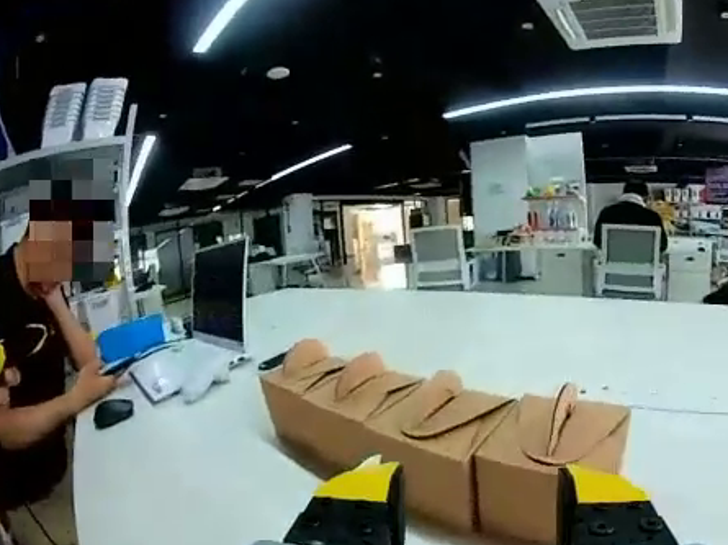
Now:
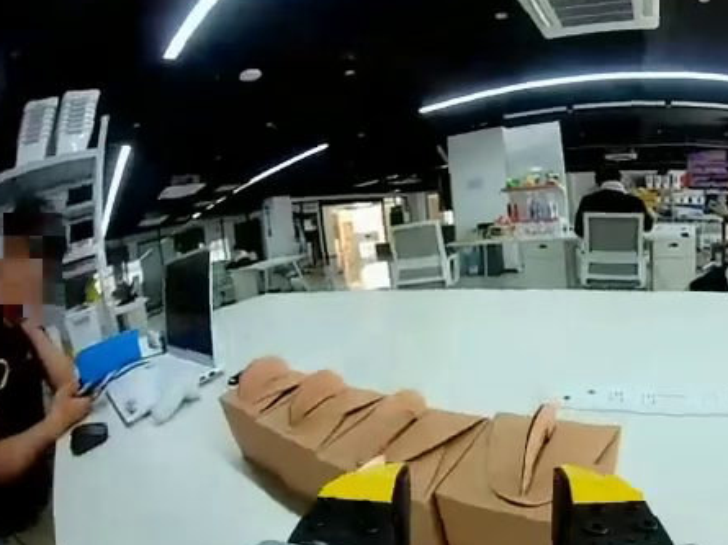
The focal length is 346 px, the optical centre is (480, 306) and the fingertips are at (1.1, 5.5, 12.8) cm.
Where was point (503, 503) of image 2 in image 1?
[534, 463]
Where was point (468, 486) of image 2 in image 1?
[503, 451]
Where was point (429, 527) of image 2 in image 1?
[464, 491]
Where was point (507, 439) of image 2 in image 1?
[535, 415]
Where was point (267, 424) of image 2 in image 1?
[313, 400]
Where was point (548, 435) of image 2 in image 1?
[570, 411]
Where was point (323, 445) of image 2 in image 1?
[367, 419]
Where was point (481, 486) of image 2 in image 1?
[514, 450]
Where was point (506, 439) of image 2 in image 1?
[533, 415]
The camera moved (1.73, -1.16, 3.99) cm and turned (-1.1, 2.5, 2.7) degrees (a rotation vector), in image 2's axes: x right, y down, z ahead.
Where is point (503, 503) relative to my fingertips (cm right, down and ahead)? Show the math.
Same point in image 1: (534, 463)
Lens distortion: too large to triangulate
Estimated depth ≈ 16.5 cm
Right of the camera ≈ 1.2 cm
Down from the camera ≈ 10.6 cm
From the fingertips = (right, down, depth) − fingertips = (1.2, 10.6, 16.5) − (1.1, 5.5, 12.8) = (0.1, 5.1, 3.7) cm
Between the fingers? no
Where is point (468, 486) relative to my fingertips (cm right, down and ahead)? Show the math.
Same point in image 1: (503, 451)
Lens distortion: too large to triangulate
Estimated depth ≈ 17.9 cm
Right of the camera ≈ -0.7 cm
Down from the camera ≈ 10.3 cm
From the fingertips = (right, down, depth) − fingertips = (-0.7, 10.3, 17.9) − (1.1, 5.5, 12.8) = (-1.8, 4.8, 5.1) cm
Between the fingers? no
